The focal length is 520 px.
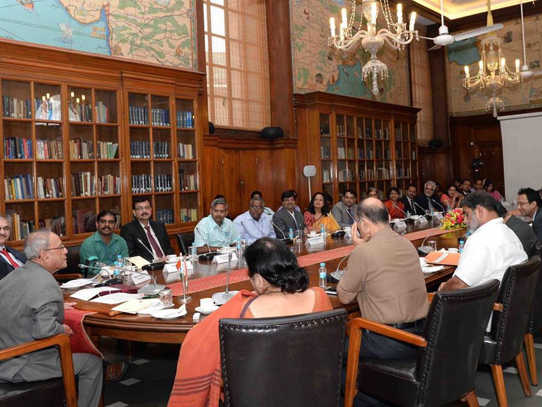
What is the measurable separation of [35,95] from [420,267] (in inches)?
176

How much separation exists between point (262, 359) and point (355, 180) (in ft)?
27.4

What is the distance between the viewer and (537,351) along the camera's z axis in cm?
417

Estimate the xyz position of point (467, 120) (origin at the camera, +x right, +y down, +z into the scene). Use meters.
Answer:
(5.05, -2.13, 13.40)

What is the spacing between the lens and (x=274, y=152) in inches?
360

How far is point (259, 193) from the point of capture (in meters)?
7.54

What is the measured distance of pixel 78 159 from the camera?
5816 mm

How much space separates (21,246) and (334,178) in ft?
18.9

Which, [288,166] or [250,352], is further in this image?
[288,166]

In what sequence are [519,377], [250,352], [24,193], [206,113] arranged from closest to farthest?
[250,352] → [519,377] → [24,193] → [206,113]

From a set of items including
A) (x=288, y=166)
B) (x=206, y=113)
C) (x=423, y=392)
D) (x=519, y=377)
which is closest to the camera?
(x=423, y=392)

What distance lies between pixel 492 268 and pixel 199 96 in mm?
5081

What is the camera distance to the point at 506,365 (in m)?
3.89

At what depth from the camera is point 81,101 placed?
19.2ft

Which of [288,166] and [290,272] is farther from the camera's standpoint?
[288,166]

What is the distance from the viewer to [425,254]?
452 centimetres

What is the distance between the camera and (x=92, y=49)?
6211mm

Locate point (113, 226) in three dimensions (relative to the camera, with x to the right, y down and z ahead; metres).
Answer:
(-1.48, 0.21, 4.88)

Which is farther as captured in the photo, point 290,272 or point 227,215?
point 227,215

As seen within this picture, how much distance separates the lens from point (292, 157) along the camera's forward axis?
9.16m

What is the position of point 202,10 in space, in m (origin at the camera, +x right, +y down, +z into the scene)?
(-0.98, -2.77, 7.48)

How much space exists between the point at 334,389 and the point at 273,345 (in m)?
0.37

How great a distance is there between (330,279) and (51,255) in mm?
1750
